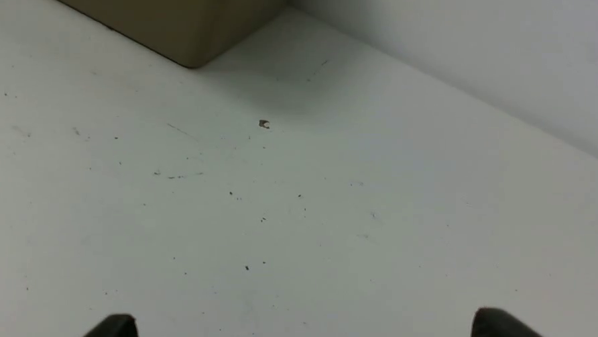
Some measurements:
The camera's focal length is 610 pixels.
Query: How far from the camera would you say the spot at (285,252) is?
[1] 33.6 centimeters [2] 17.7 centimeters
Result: 1
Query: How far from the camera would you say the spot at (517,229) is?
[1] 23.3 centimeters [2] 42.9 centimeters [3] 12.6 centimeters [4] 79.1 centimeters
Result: 2
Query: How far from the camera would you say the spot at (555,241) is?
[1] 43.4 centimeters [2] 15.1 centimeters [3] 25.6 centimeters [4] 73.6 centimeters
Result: 1
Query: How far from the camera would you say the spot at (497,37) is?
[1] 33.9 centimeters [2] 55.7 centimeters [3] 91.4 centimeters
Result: 2
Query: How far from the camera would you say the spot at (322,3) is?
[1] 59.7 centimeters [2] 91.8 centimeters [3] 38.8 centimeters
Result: 1
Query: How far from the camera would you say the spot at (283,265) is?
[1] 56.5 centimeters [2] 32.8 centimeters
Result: 2
